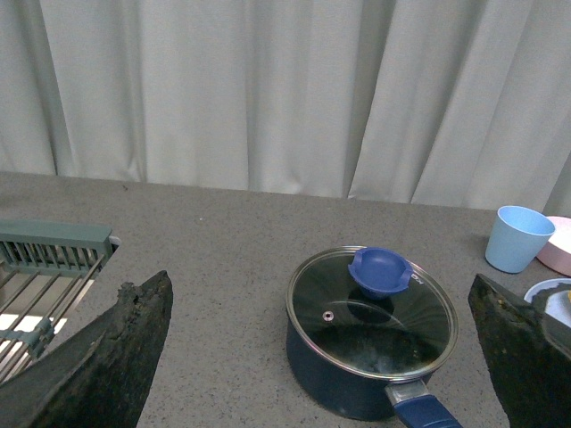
Of pixel x=494, y=66 and pixel x=272, y=155, the lower depth value goes to pixel x=494, y=66.
Seen from the camera, of pixel x=517, y=351 and pixel x=186, y=20 the further one is pixel x=186, y=20.
Relative to the camera, pixel x=48, y=211 sits at a depth of 0.617 m.
From where the picture was taken, pixel x=17, y=246 is about 0.577 m away.
